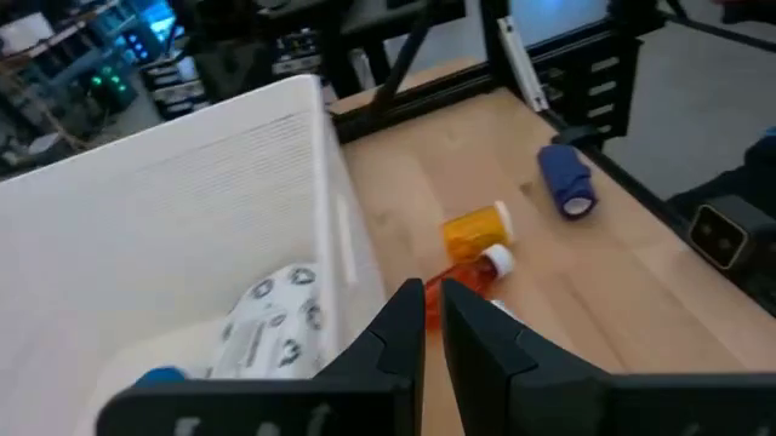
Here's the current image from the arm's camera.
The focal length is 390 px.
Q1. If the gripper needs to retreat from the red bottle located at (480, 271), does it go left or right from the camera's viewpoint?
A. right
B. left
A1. B

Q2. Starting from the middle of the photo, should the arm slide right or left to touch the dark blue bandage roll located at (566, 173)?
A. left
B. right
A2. B

